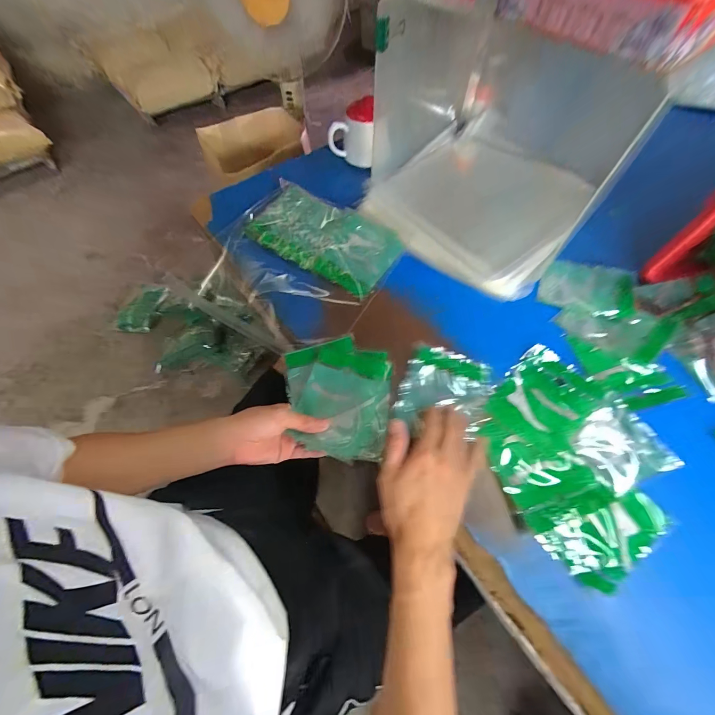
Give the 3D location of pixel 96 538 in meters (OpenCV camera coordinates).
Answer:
(-0.206, 0.143, 0.249)

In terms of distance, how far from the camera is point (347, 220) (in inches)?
21.45

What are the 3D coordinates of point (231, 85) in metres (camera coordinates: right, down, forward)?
(-0.820, -1.769, 2.052)

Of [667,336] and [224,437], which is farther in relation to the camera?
[667,336]

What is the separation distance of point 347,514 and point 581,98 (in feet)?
3.642

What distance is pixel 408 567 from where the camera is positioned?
287 millimetres

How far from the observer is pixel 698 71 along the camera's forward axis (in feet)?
2.190

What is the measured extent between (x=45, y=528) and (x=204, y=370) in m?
1.111

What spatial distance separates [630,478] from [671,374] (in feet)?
0.560

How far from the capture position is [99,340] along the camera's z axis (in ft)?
4.555

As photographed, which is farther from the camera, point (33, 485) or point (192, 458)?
point (192, 458)

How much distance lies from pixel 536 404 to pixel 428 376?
14.4 centimetres

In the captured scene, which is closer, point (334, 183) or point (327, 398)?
point (327, 398)

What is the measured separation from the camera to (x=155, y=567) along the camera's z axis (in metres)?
0.279

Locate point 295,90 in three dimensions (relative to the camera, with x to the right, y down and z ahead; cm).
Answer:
(-20.6, -89.1, 105.4)

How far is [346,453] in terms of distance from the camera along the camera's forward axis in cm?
38.4

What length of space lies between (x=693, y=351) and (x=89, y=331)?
6.338 ft

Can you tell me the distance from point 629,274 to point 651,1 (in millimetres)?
345

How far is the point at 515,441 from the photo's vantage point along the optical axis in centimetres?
39.1

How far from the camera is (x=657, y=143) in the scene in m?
0.709

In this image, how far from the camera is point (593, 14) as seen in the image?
277mm

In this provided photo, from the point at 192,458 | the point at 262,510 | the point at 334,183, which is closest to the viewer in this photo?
the point at 192,458

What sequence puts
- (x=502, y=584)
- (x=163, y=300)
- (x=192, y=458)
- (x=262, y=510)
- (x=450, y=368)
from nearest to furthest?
(x=502, y=584), (x=192, y=458), (x=450, y=368), (x=262, y=510), (x=163, y=300)
